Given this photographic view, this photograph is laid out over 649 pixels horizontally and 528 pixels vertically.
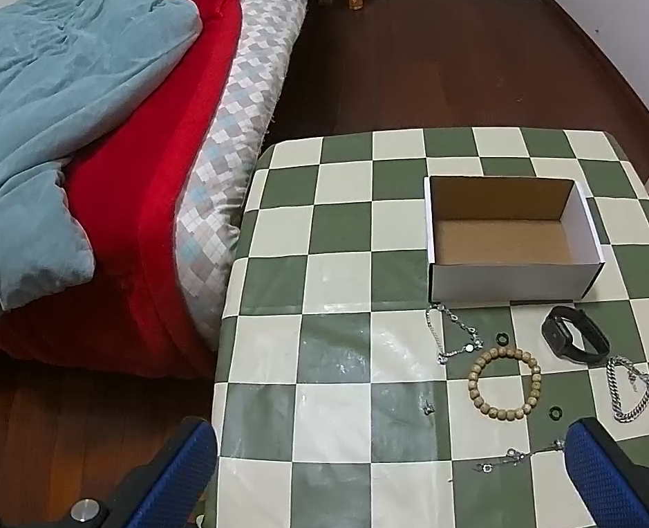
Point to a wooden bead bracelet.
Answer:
[504,384]

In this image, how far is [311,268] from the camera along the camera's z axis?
502 mm

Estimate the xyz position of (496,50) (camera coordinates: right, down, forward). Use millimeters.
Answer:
(709, -952, 1570)

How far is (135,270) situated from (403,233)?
370 mm

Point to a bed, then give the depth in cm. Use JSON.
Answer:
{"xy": [123, 117], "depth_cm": 69.4}

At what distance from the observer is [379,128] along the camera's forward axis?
52.77 inches

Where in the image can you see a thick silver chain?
[629, 398]

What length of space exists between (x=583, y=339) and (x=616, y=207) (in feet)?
0.724

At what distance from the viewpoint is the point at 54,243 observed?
0.494 meters

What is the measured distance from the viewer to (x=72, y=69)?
2.271 feet

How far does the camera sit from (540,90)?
53.51 inches

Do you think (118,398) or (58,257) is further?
(118,398)

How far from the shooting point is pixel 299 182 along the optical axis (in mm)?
591

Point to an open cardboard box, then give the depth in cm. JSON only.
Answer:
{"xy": [513, 242], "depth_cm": 46.9}

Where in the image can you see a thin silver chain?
[453,335]

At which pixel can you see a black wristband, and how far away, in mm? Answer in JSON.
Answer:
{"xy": [574, 333], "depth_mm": 390}

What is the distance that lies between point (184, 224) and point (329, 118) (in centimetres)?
99.0

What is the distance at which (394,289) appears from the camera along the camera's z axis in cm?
46.4

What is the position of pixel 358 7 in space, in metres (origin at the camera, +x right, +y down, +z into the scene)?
(0.132, -1.397, 2.005)

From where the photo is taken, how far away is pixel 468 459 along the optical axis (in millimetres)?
345

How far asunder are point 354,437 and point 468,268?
7.75 inches

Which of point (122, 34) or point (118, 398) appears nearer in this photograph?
point (122, 34)

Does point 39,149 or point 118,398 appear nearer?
point 39,149
